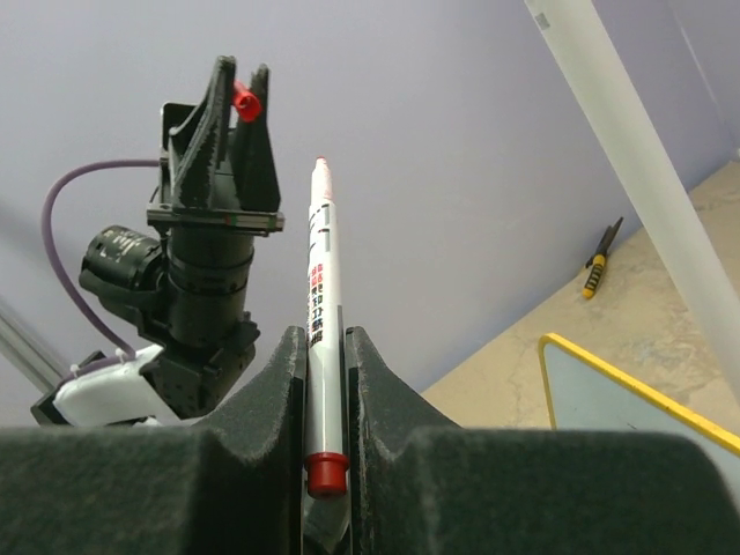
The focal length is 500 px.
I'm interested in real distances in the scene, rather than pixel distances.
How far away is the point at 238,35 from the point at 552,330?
1.935 ft

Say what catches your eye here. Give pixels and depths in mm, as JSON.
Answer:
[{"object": "marker", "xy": [322, 312], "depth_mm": 140}]

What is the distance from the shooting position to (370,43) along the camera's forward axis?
2.279ft

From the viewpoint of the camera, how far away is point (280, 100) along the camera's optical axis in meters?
0.691

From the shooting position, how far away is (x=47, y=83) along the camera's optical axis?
0.636 m

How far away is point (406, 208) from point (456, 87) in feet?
0.605

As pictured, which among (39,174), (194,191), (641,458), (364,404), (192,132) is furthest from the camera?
(39,174)

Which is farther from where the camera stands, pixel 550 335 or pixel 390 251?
pixel 390 251

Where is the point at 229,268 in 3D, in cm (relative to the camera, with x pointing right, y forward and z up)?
(-9.3, 32.7, 0.6)

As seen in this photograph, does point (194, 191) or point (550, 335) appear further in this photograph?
point (550, 335)

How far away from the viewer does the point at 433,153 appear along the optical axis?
0.743 metres

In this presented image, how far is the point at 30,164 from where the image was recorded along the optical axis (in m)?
0.653

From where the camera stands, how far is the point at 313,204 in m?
0.179

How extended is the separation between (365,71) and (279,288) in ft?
1.095

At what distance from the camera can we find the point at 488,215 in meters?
0.778

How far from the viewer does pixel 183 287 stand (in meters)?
0.330

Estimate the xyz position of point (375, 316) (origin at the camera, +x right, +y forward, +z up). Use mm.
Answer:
(6, 782, -60)

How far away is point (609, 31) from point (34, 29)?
795 millimetres
